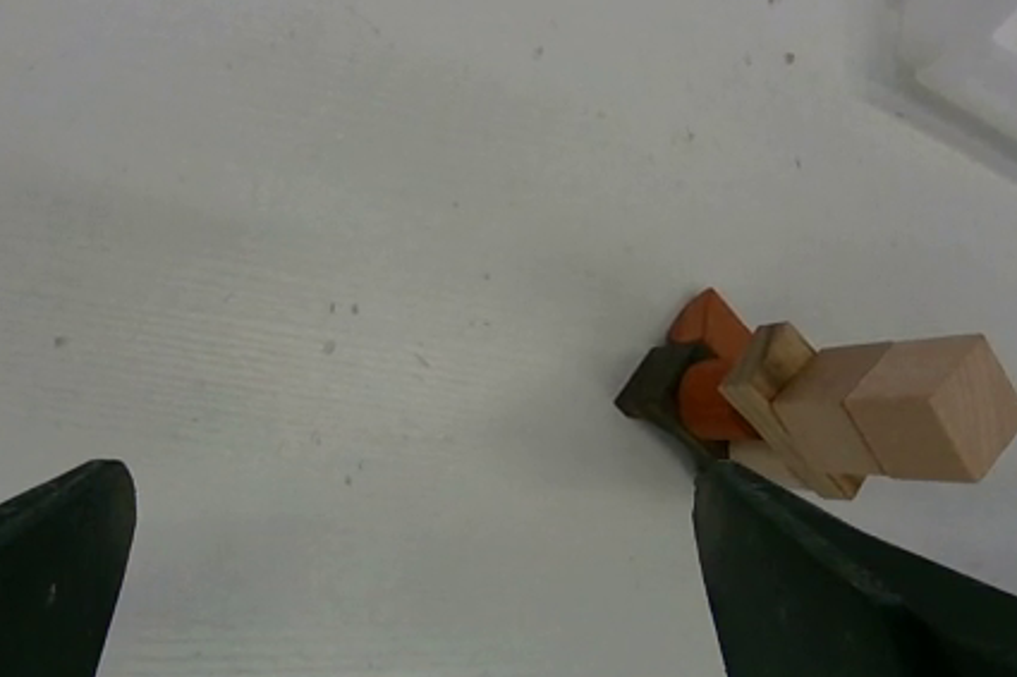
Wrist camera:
Do you know how wide the tan cube near (936, 410) is? Spell it out.
Four centimetres
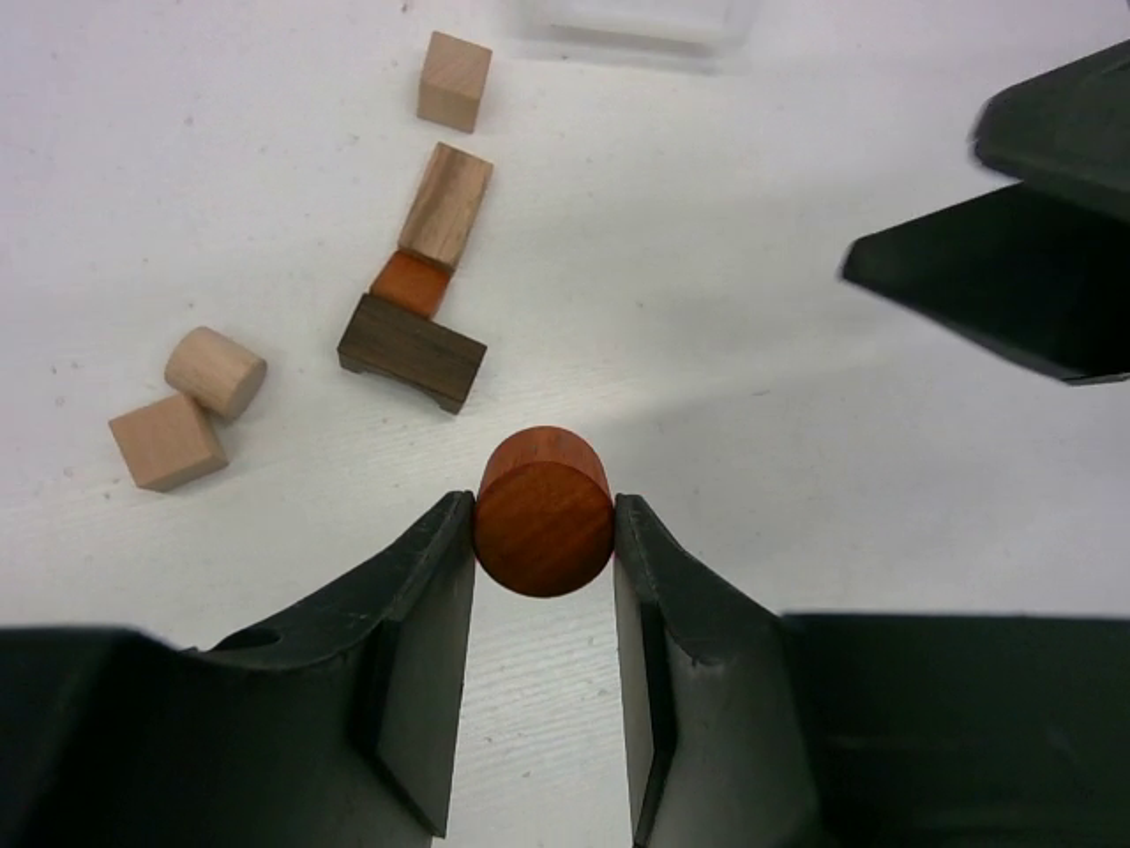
Do you know how wide the dark brown block near (394, 343) is? Spell it out.
Three centimetres
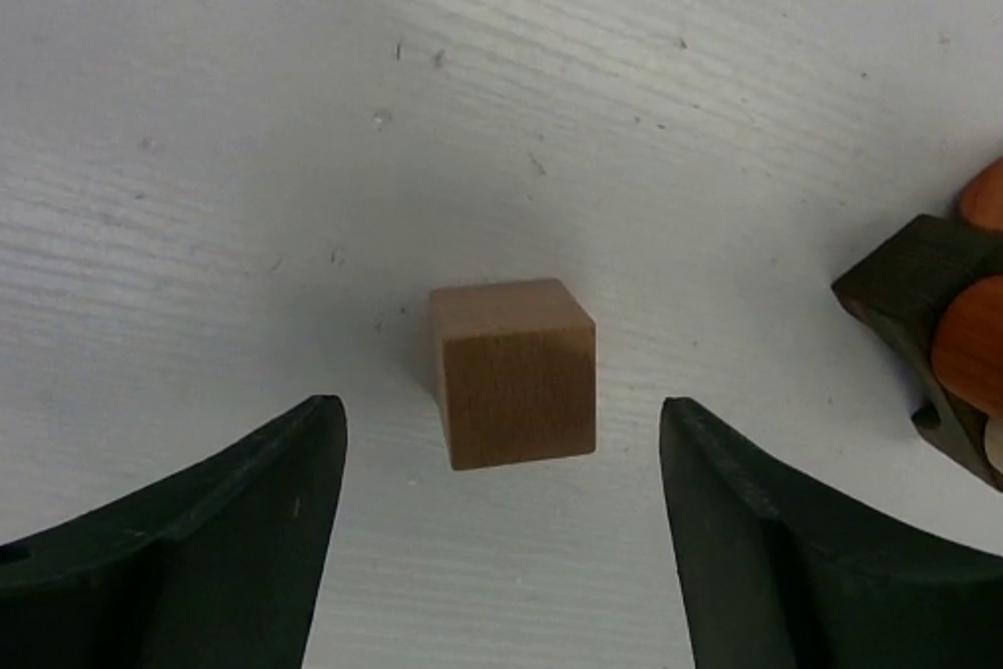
Do you know how wide the small orange block near (513, 340) is? Spell it out.
Three centimetres
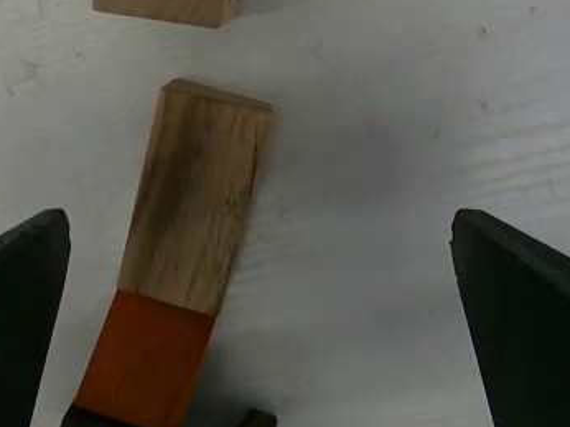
Do you know how wide the orange-brown block near (145, 363) is? Spell it out.
Three centimetres
